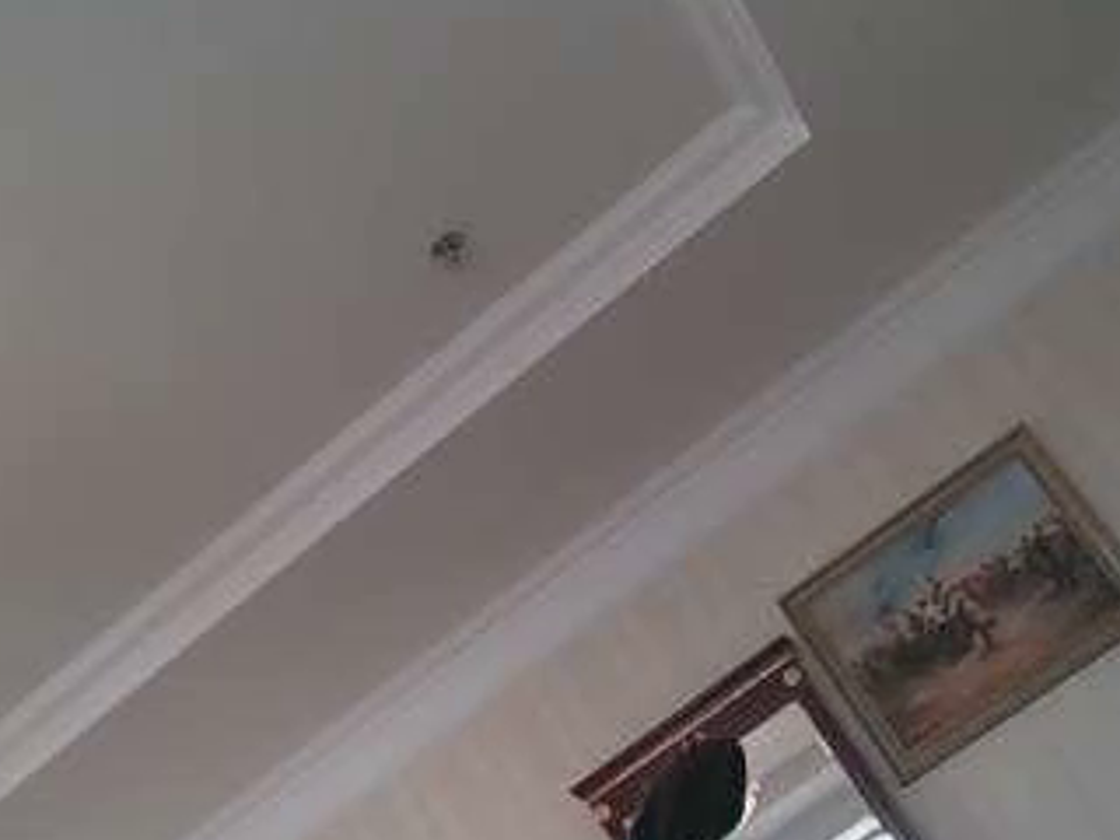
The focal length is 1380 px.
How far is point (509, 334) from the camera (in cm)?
299.5
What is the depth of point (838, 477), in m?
3.666
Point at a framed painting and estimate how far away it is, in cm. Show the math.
Position in the image: (967, 596)
Edges: (829, 706), (1094, 517)
Apparent span = sqrt((1094 - 829)**2 + (706 - 517)**2) = 325 px
True span ~ 81.2 cm
Depth = focal length * true span / apparent span = 1380 * 81.2 / 325 = 344.8 cm
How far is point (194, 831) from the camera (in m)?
4.077
